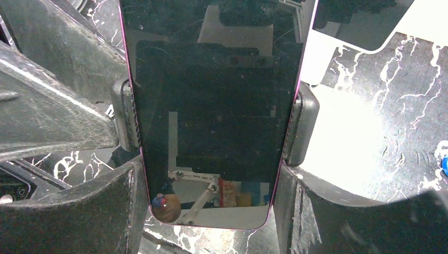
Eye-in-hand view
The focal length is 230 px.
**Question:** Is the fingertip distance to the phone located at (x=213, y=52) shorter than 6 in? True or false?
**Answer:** true

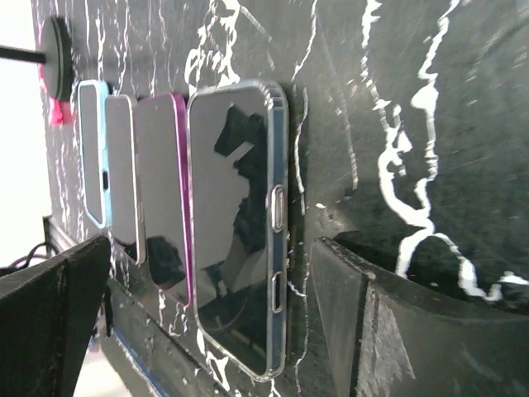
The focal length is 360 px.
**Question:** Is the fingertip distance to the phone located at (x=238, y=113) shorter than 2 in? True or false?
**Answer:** false

